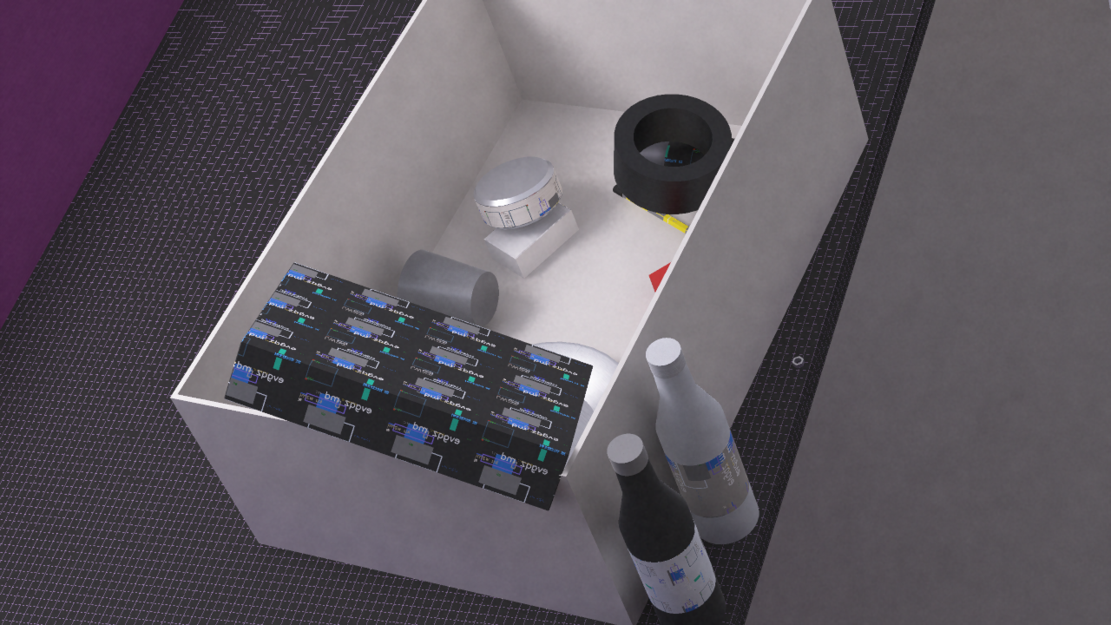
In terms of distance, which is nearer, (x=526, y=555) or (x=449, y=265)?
(x=526, y=555)

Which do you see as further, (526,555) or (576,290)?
(576,290)

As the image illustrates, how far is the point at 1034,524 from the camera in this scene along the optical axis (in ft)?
10.363

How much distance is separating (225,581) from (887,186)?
5.042ft

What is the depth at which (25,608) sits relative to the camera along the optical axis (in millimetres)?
2414

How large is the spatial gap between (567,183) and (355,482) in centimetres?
51.1

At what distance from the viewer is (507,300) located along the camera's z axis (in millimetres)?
2503

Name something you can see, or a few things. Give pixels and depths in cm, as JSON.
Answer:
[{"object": "bottle", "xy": [700, 450], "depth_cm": 213.7}, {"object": "box", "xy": [412, 384], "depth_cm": 206.8}]

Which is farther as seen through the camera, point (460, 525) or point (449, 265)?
point (449, 265)

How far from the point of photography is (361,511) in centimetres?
224.5

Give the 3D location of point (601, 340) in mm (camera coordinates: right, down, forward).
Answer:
(45, 27, 2432)

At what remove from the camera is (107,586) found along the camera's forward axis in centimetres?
240.4

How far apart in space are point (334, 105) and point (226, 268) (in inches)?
9.63

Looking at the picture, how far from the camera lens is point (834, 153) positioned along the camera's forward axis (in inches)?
96.19

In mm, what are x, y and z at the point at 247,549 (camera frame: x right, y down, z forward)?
(-291, 223, 2385)

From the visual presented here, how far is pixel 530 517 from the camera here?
2.122 meters

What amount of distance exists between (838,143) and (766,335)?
0.219 meters

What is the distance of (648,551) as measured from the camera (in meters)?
2.084
